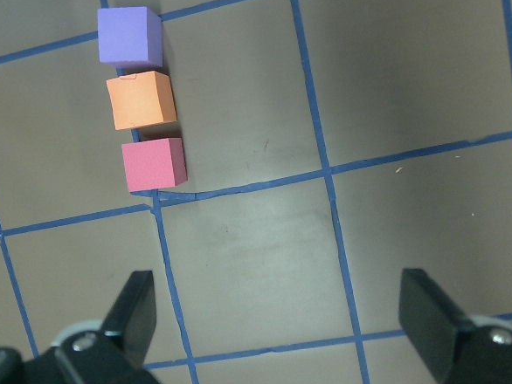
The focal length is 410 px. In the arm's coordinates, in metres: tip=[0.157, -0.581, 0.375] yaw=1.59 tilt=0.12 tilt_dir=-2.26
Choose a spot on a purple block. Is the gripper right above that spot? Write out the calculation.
Purple block: at (129, 31)
Spot straight below the gripper: (290, 167)
Error right in the picture ≈ -0.181 m
Error up in the picture ≈ 0.164 m
Picture right, in the arm's axes = (cos(yaw), sin(yaw)) = (cos(1.59), sin(1.59)) = (-0.019, 1.000)
Picture up, in the arm's axes = (-sin(yaw), cos(yaw)) = (-1.000, -0.019)
Move = error right × picture right + error up × picture up = -0.181 × (-0.019, 1.000) + 0.164 × (-1.000, -0.019) = (-0.161, -0.184) m
Goal = tip + move = (0.157, -0.581) + (-0.161, -0.184) = (-0.004, -0.765) m
Length of the move = √((-0.161)² + (-0.184)²) = 0.244 m
Lined up (within 0.02 m)? 0.244 ≥ 0.02, so no
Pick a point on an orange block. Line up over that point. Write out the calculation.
Orange block: at (141, 97)
Spot straight below the gripper: (290, 167)
Error right in the picture ≈ -0.173 m
Error up in the picture ≈ 0.090 m
Picture right, in the arm's axes = (cos(yaw), sin(yaw)) = (cos(1.59), sin(1.59)) = (-0.019, 1.000)
Picture up, in the arm's axes = (-sin(yaw), cos(yaw)) = (-1.000, -0.019)
Move = error right × picture right + error up × picture up = -0.173 × (-0.019, 1.000) + 0.090 × (-1.000, -0.019) = (-0.087, -0.175) m
Goal = tip + move = (0.157, -0.581) + (-0.087, -0.175) = (0.070, -0.756) m
Length of the move = √((-0.087)² + (-0.175)²) = 0.195 m
Already lined up (within 0.02 m)? 0.195 ≥ 0.02, so no
